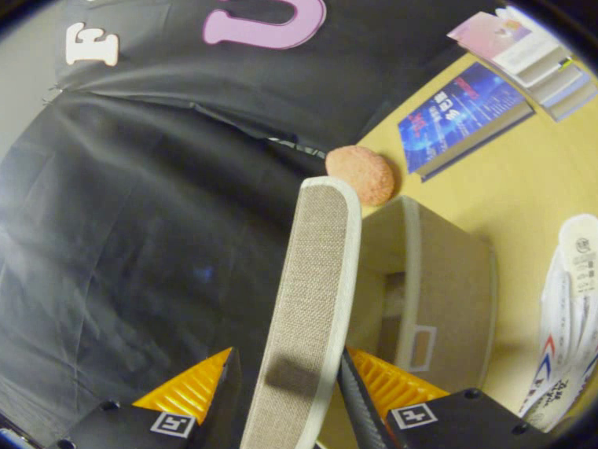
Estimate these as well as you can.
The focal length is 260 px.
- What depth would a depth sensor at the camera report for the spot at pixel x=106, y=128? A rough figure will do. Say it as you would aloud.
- Six hundred thirty-three millimetres
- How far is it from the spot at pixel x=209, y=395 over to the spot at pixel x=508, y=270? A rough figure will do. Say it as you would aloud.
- Three hundred forty-one millimetres
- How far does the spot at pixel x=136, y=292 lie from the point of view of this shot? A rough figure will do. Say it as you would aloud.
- Five hundred thirty-two millimetres
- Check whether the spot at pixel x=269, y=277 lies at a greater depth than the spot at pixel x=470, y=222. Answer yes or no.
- Yes
